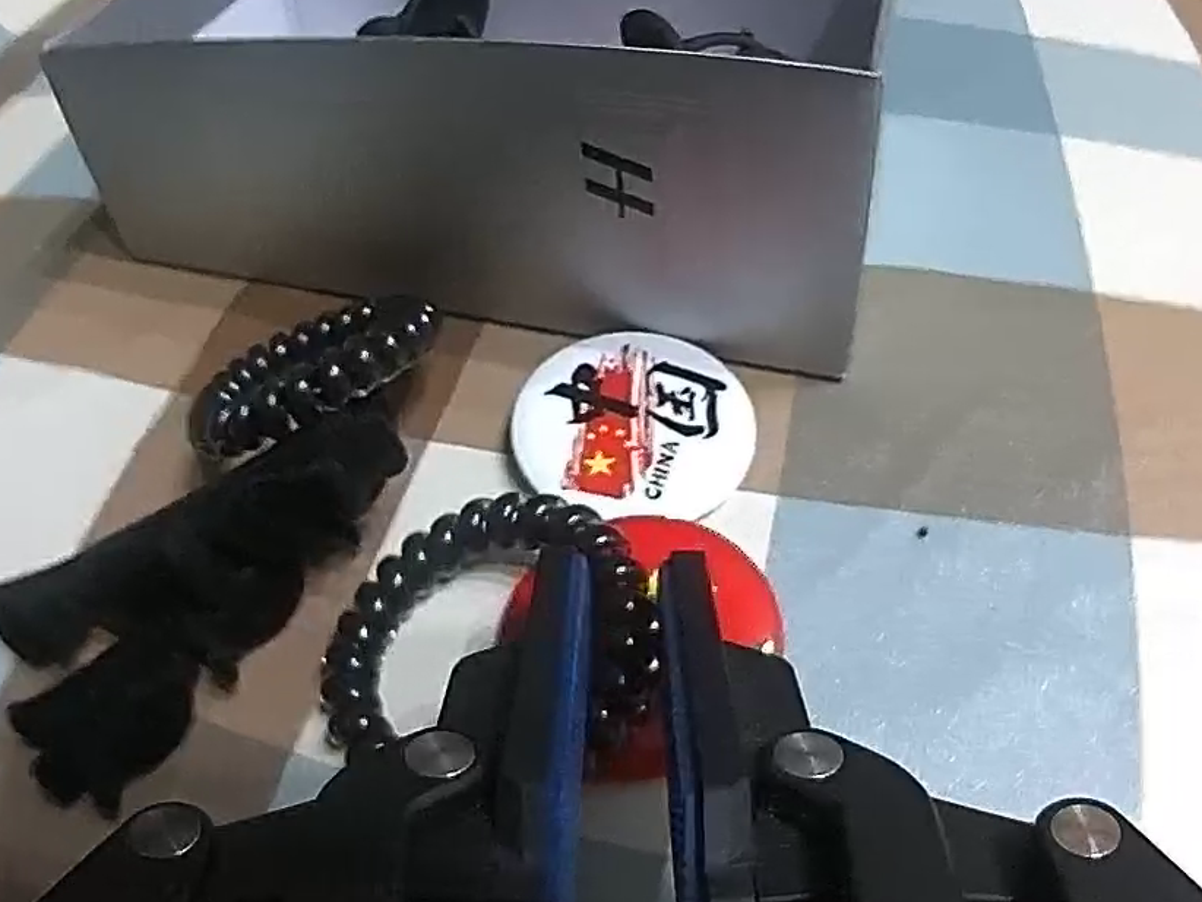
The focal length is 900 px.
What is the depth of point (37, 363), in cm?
18.8
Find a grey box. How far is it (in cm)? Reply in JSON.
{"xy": [556, 177], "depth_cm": 15.2}
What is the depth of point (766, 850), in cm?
6.9
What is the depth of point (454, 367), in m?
0.176
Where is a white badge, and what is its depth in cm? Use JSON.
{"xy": [629, 421], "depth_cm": 15.5}
